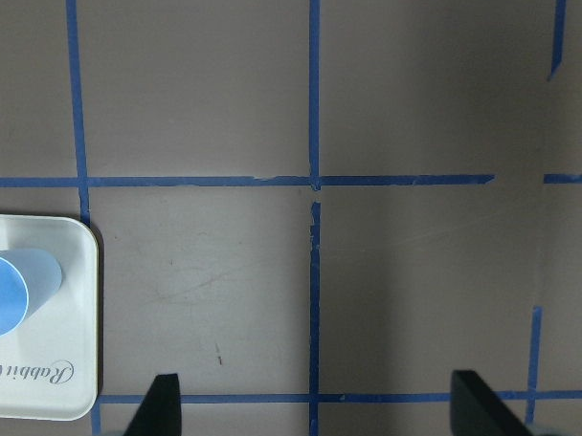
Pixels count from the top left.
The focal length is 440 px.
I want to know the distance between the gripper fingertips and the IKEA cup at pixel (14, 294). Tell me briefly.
Distance is 16.0 inches.
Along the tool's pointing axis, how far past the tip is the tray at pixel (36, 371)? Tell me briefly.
12.1 inches along the approach axis.
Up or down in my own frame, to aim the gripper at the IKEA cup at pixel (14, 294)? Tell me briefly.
It's down.
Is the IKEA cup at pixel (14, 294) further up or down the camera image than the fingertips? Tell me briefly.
The IKEA cup at pixel (14, 294) is further up in the camera image.
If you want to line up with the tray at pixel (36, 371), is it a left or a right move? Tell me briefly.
Hmm, left.
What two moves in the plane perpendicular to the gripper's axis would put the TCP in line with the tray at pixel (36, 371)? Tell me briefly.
The gripper should go 10.9 inches left and 5.5 inches down.
